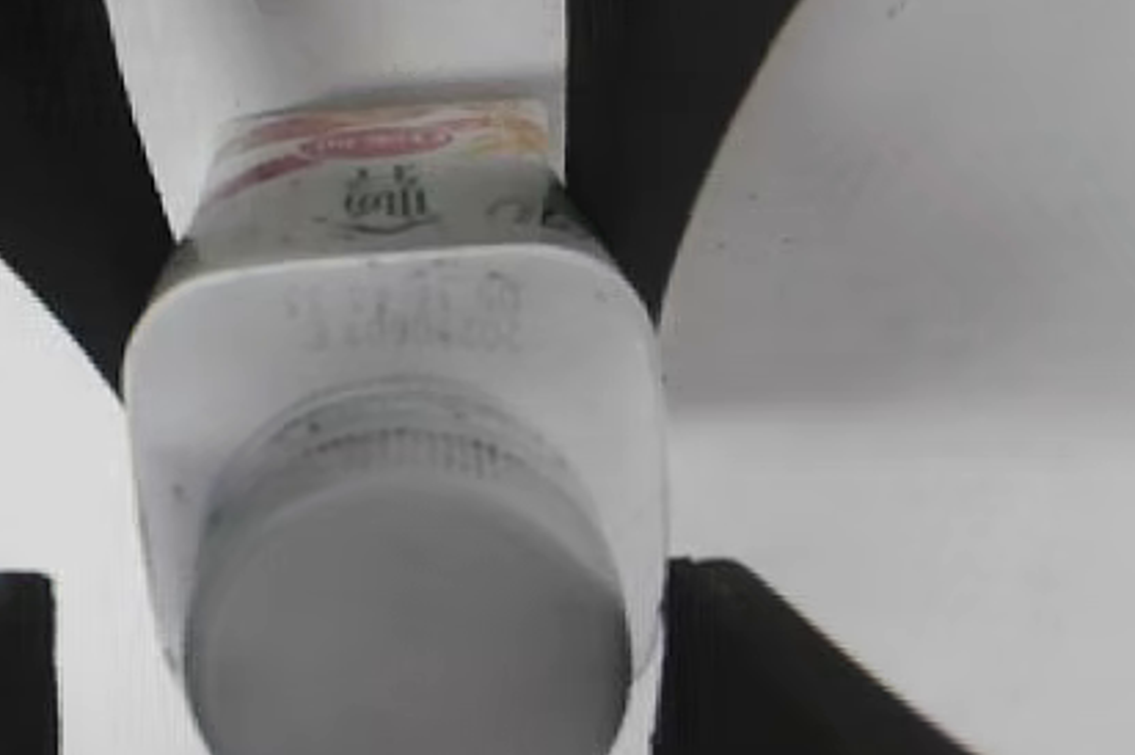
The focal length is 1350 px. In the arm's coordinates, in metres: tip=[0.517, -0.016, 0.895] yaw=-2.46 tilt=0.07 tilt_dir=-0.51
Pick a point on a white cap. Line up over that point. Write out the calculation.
White cap: pixel (406, 662)
Spot straight below the gripper: (365, 668)
Offset right in the image ≈ 0.003 m
Offset up in the image ≈ 0.005 m
Image right, in the arm's axes = (cos(yaw), sin(yaw)) = (cos(-2.46), sin(-2.46)) = (-0.777, -0.630)
Image up, in the arm's axes = (-sin(yaw), cos(yaw)) = (0.630, -0.777)
Move = offset right × image right + offset up × image up = 0.003 × (-0.777, -0.630) + 0.005 × (0.630, -0.777) = (0.001, -0.006) m
Goal = tip + move = (0.517, -0.016) + (0.001, -0.006) = (0.518, -0.022) m
Distance to move = √(0.001² + (-0.006)²) = 0.006 m
Already lined up (within 0.02 m)? 0.006 < 0.02, so yes
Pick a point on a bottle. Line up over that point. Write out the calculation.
Bottle: pixel (400, 406)
Spot straight below the gripper: (365, 668)
Offset right in the image ≈ 0.002 m
Offset up in the image ≈ 0.022 m
Image right, in the arm's axes = (cos(yaw), sin(yaw)) = (cos(-2.46), sin(-2.46)) = (-0.777, -0.630)
Image up, in the arm's axes = (-sin(yaw), cos(yaw)) = (0.630, -0.777)
Move = offset right × image right + offset up × image up = 0.002 × (-0.777, -0.630) + 0.022 × (0.630, -0.777) = (0.012, -0.018) m
Goal = tip + move = (0.517, -0.016) + (0.012, -0.018) = (0.529, -0.034) m
Distance to move = √(0.012² + (-0.018)²) = 0.022 m
Already lined up (within 0.02 m)? 0.022 ≥ 0.02, so no
